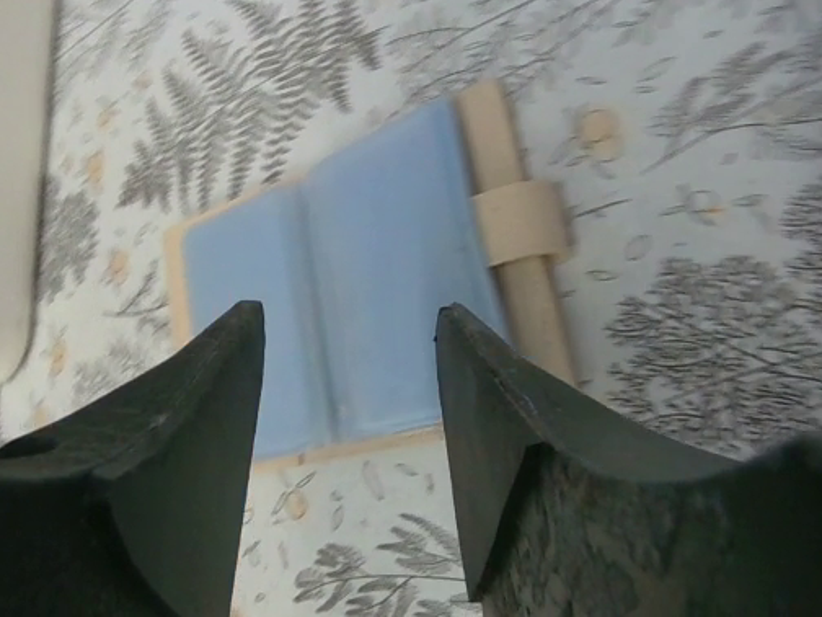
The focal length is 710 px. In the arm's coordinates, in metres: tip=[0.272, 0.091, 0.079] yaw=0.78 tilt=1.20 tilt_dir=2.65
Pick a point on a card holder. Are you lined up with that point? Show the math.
Card holder: pixel (356, 265)
Where the gripper would land if lowered straight down: (511, 340)
Gap right in the picture ≈ -0.048 m
Gap up in the picture ≈ 0.026 m
Picture right, in the arm's axes = (cos(yaw), sin(yaw)) = (cos(0.78), sin(0.78)) = (0.711, 0.703)
Picture up, in the arm's axes = (-sin(yaw), cos(yaw)) = (-0.703, 0.711)
Move = gap right · picture right + gap up · picture up = -0.048 · (0.711, 0.703) + 0.026 · (-0.703, 0.711) = (-0.052, -0.015) m
Target = tip + move = (0.272, 0.091) + (-0.052, -0.015) = (0.220, 0.076) m
Length of the move = √((-0.052)² + (-0.015)²) = 0.054 m
Lined up (within 0.02 m)? 0.054 ≥ 0.02, so no
